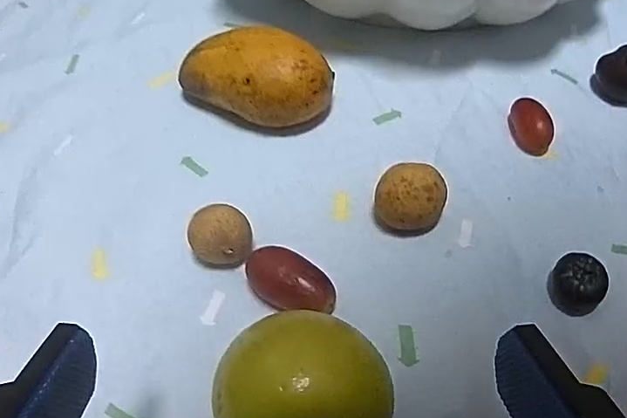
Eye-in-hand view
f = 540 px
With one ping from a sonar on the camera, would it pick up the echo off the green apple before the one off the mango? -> yes
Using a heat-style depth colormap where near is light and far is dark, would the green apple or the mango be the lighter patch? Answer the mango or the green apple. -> the green apple
